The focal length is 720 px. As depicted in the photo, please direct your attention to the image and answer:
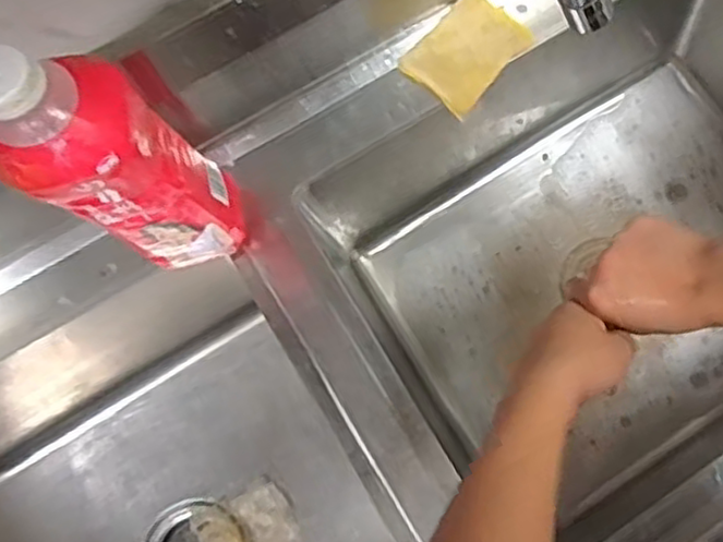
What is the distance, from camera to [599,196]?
0.85m

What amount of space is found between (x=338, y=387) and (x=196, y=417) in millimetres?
331

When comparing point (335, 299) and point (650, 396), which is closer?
point (335, 299)

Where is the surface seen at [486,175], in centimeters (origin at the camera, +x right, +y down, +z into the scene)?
(16.4, -12.4, 90.8)

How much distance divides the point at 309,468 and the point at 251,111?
0.40 metres

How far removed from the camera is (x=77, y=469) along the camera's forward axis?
2.997 ft

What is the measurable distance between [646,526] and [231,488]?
491 mm

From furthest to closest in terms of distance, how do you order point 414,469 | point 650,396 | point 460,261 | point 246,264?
point 460,261 > point 650,396 > point 246,264 > point 414,469

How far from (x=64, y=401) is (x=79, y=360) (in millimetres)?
53

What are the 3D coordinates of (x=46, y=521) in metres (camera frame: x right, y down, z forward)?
(-0.326, 0.271, 0.906)

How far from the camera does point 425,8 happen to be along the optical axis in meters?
0.69

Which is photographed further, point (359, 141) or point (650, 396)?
point (650, 396)

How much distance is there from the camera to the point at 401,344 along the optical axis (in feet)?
2.82

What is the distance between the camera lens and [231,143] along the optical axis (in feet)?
2.32

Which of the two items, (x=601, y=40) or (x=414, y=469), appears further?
(x=601, y=40)

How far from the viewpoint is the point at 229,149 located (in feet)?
2.32

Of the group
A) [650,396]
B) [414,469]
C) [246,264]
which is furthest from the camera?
[650,396]

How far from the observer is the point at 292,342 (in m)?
0.65

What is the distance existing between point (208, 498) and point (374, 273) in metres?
0.31

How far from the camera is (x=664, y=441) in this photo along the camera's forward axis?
0.79m

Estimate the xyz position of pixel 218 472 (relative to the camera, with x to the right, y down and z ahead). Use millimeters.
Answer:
(-150, 228, 896)

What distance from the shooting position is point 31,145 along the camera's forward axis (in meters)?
0.48

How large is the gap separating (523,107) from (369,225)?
0.23 meters
